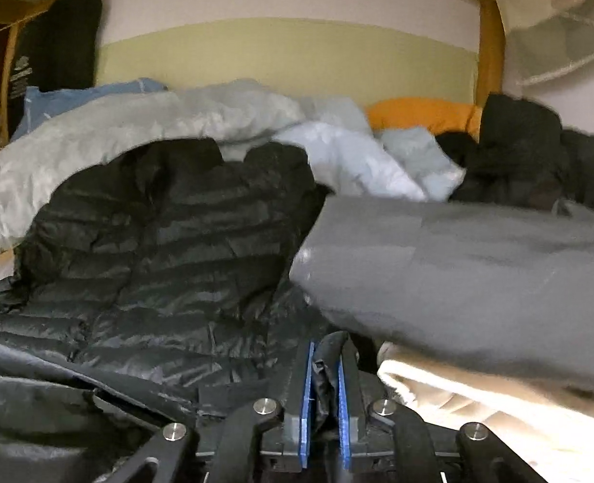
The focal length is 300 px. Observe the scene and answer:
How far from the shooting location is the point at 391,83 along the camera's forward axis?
0.904 meters

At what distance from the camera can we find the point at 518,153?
1.287ft

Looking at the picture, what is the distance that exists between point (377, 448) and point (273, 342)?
176 mm

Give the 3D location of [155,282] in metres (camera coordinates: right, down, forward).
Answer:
(-0.150, 0.039, 0.285)

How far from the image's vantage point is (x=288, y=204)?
1.232 feet

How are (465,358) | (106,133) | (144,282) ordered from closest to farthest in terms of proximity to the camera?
(465,358), (144,282), (106,133)

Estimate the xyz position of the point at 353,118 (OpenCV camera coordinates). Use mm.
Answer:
(129, -300, 670)

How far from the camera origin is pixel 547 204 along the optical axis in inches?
13.40

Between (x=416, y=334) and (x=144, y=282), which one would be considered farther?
(x=144, y=282)

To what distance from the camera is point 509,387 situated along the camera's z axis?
0.393ft

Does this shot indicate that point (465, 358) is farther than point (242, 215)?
No

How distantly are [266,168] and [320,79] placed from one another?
26.34 inches

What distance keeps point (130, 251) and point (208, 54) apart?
2.603 ft

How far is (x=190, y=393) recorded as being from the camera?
0.179 m

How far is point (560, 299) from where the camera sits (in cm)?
10.4

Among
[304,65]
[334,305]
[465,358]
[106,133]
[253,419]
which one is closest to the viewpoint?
[253,419]

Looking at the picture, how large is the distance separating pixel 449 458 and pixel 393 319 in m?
0.089

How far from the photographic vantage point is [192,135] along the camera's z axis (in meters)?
0.589

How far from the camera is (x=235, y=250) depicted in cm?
32.9

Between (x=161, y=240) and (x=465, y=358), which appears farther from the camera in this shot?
(x=161, y=240)

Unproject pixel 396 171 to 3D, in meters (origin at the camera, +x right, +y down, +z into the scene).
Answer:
(0.166, -0.121, 0.477)

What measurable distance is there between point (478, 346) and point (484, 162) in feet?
1.575

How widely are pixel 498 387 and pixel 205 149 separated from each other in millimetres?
538
